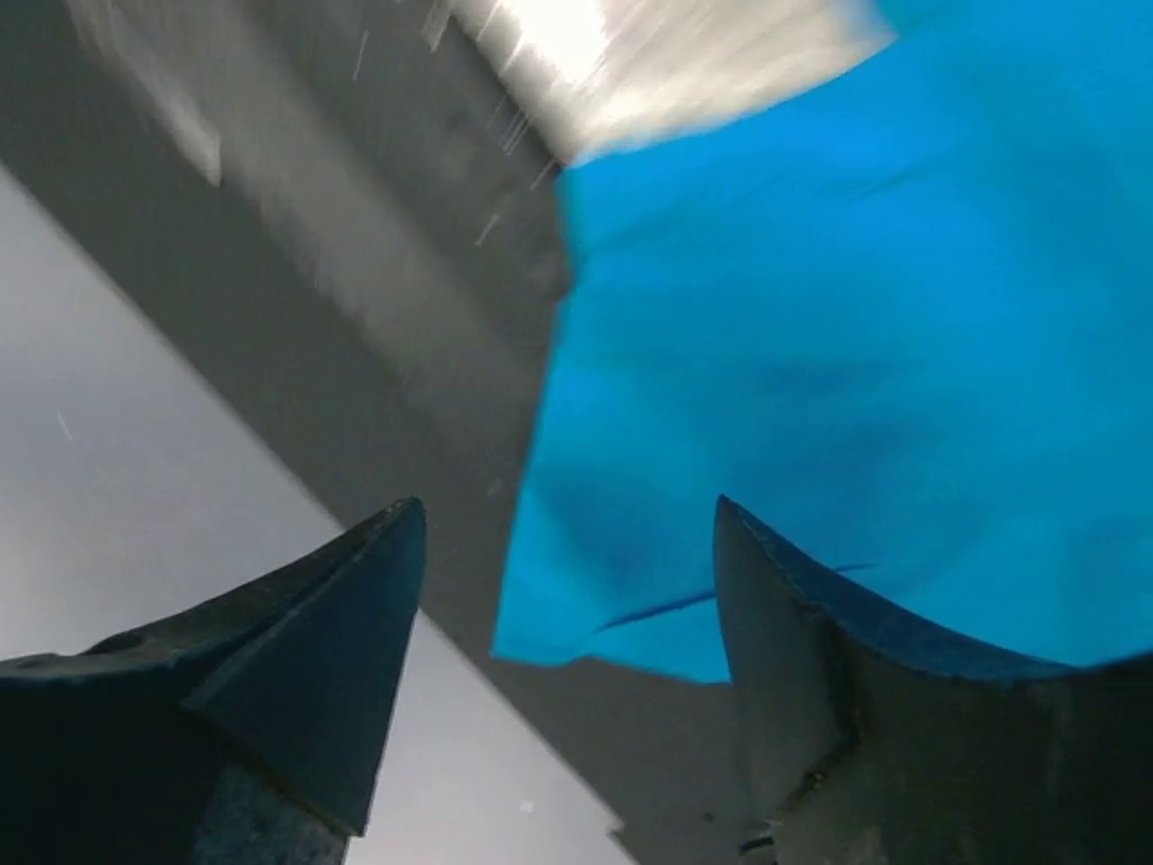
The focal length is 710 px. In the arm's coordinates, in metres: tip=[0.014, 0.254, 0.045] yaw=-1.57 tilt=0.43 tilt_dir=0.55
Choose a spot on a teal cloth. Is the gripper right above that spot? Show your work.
Teal cloth: at (858, 310)
Going straight down, the gripper lands at: (602, 438)
Gap right in the picture ≈ 0.055 m
Gap up in the picture ≈ 0.037 m
Picture right, in the arm's axes = (cos(yaw), sin(yaw)) = (cos(-1.57), sin(-1.57)) = (0.001, -1.000)
Picture up, in the arm's axes = (-sin(yaw), cos(yaw)) = (1.000, 0.001)
Move = gap right * picture right + gap up * picture up = 0.055 * (0.001, -1.000) + 0.037 * (1.000, 0.001) = (0.037, -0.055) m
Target = tip + move = (0.014, 0.254) + (0.037, -0.055) = (0.051, 0.199) m
Length of the move = sqrt(0.037^2 + (-0.055)^2) = 0.066 m
Lined up (within 0.02 m)? 0.066 >= 0.02, so no
